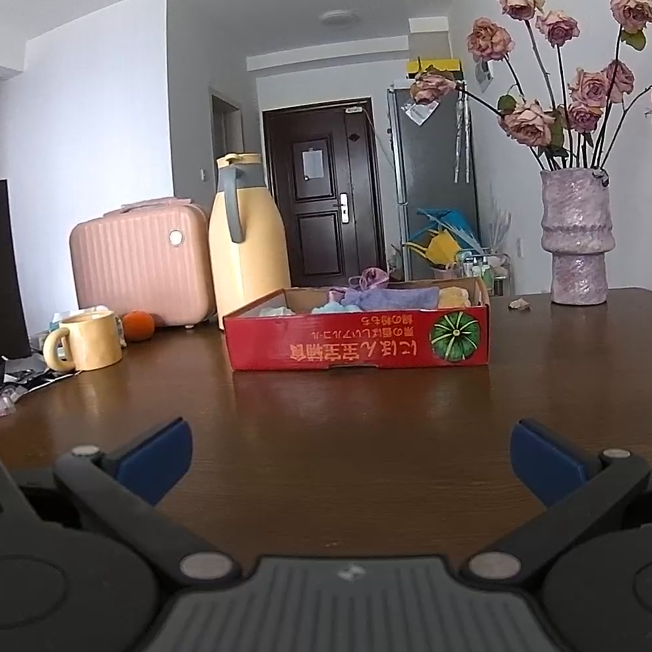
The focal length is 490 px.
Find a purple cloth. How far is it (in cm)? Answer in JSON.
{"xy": [386, 295], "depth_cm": 68.7}
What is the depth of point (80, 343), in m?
0.662
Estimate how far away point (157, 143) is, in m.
2.941
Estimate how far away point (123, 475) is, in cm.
10.0
